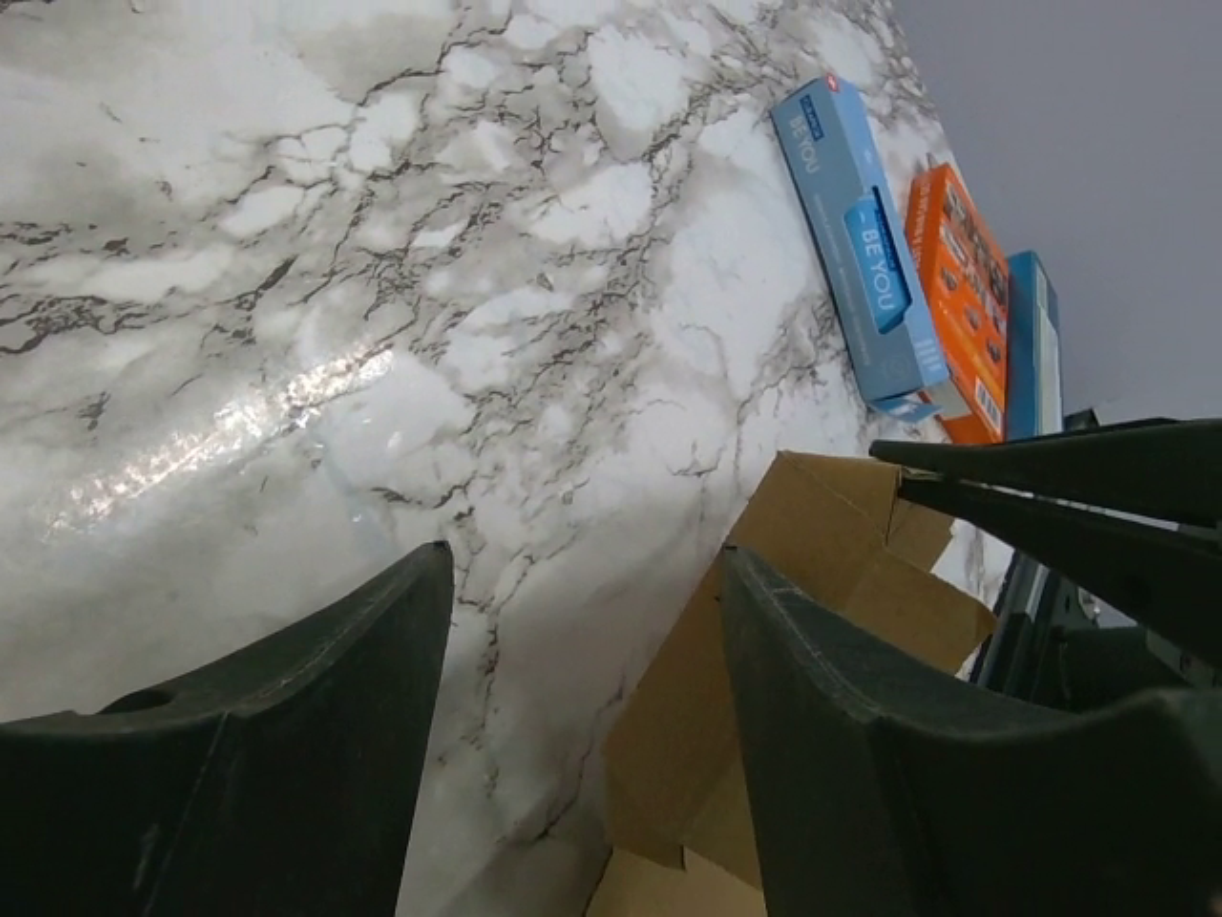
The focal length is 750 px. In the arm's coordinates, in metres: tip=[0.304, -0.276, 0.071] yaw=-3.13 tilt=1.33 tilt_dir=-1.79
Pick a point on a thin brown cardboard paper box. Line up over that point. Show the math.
Thin brown cardboard paper box: pixel (825, 520)
Where the gripper would land: (438, 601)
Offset right in the image ≈ 0.032 m
Offset up in the image ≈ 0.007 m
Image right, in the arm's axes = (cos(yaw), sin(yaw)) = (cos(-3.13), sin(-3.13)) = (-1.000, -0.012)
Image up, in the arm's axes = (-sin(yaw), cos(yaw)) = (0.012, -1.000)
Move = offset right * image right + offset up * image up = 0.032 * (-1.000, -0.012) + 0.007 * (0.012, -1.000) = (-0.032, -0.007) m
Target = tip + move = (0.304, -0.276) + (-0.032, -0.007) = (0.272, -0.283) m
Length of the move = sqrt((-0.032)^2 + (-0.007)^2) = 0.033 m
Lined up already (within 0.02 m)? 0.033 >= 0.02, so no
